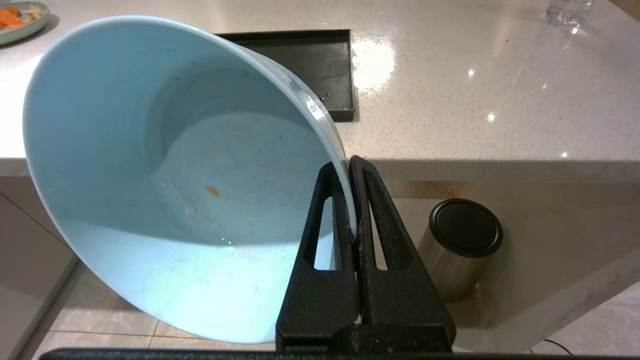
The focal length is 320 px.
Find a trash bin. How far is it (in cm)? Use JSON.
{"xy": [463, 234], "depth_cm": 91.6}
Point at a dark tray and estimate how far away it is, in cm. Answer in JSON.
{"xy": [312, 51], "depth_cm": 54.8}
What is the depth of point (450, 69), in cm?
50.3
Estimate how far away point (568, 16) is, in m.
0.558
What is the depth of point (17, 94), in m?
0.507
